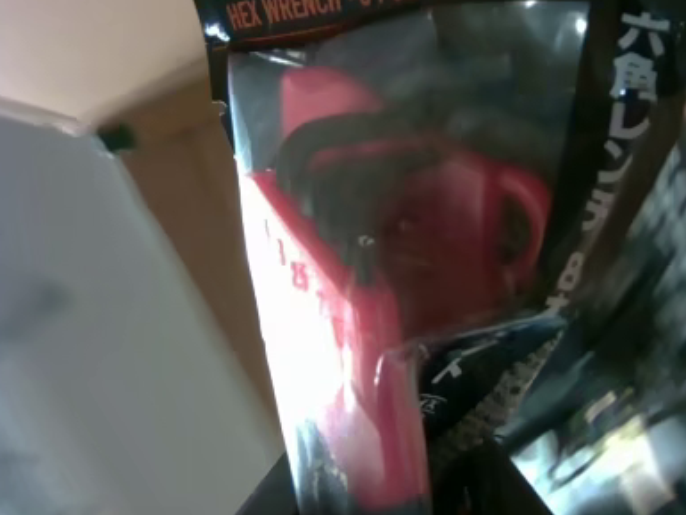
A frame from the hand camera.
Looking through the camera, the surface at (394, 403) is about 68 mm away.
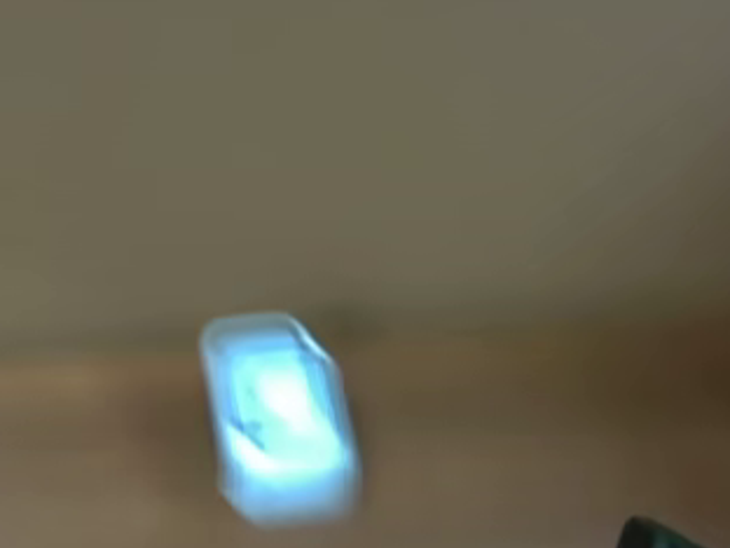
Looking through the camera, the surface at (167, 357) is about 671 mm away.
